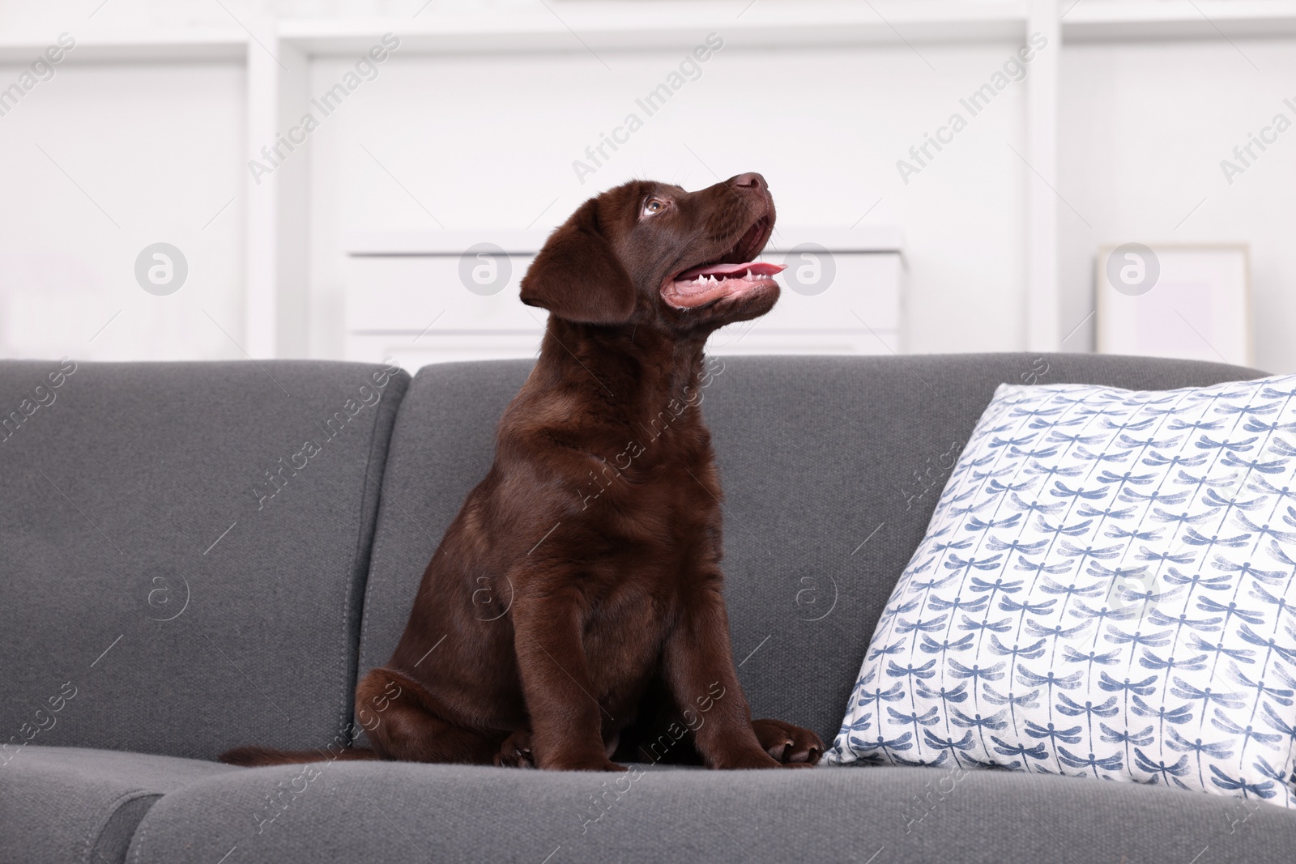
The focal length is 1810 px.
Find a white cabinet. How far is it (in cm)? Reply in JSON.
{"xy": [492, 317], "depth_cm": 252.3}
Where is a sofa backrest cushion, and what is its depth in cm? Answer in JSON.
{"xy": [781, 490], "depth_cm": 162.5}
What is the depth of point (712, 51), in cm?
272.0
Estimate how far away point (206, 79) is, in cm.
283.7
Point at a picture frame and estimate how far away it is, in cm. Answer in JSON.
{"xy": [1174, 300], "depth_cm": 253.3}
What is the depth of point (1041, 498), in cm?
146.3
